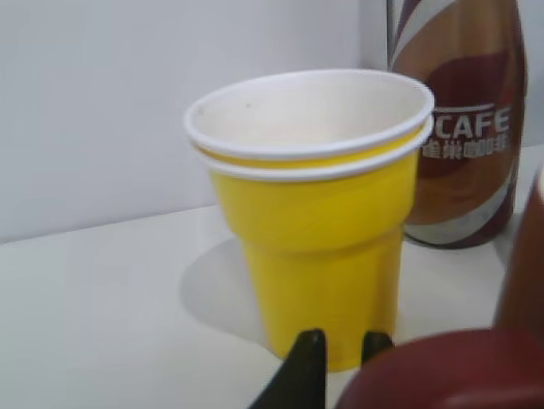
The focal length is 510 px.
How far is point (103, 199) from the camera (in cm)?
26.5
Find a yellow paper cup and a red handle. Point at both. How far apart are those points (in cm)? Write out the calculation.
Yellow paper cup: at (308, 154), depth ≈ 11.8 cm
Red handle: at (449, 380), depth ≈ 6.7 cm
Offset in the image plane ≈ 4.3 cm
Depth offset = 11.8 - 6.7 = 5.1 cm
Total distance = sqrt(offset in the image plane^2 + depth offset^2) = sqrt(4.3^2 + 5.1^2) = 6.7 cm
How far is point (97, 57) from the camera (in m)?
0.232
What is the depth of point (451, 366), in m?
0.069
